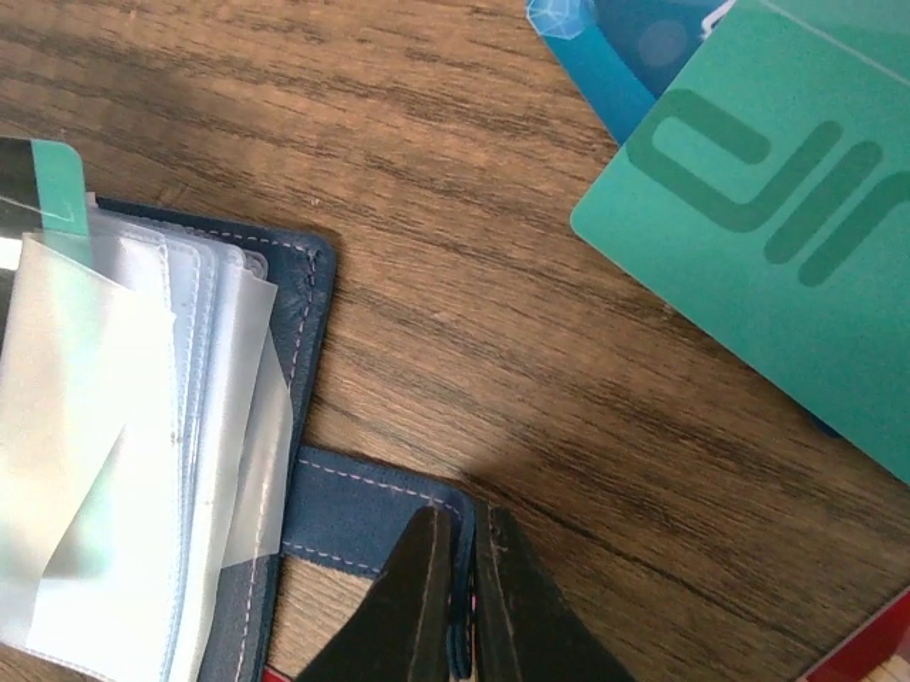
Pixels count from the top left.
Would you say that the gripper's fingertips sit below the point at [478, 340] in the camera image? yes
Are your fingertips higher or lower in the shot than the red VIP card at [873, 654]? higher
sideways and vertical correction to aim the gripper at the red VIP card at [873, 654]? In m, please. 0.060 meters to the right, then 0.004 meters down
